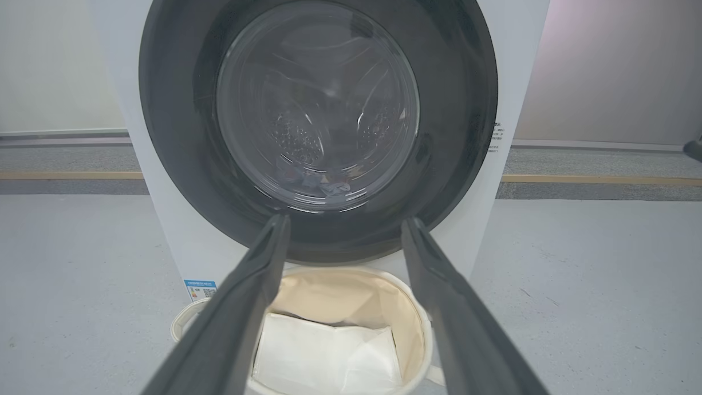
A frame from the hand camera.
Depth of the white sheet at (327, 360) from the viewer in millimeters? It's about 526 mm away.
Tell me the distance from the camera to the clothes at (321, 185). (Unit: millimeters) 510 mm.
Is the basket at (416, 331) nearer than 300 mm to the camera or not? Nope.
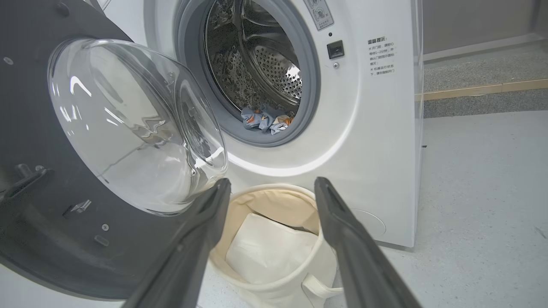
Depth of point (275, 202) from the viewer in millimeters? It's about 564 mm away.
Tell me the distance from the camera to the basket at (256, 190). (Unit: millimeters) 578 mm.
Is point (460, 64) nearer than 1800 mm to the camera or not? Yep.
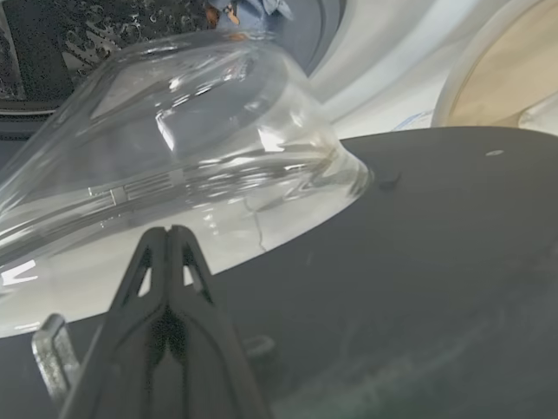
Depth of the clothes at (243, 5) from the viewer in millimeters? It's about 337 mm away.
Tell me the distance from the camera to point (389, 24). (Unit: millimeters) 335 mm.
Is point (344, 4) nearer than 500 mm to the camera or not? Yep.
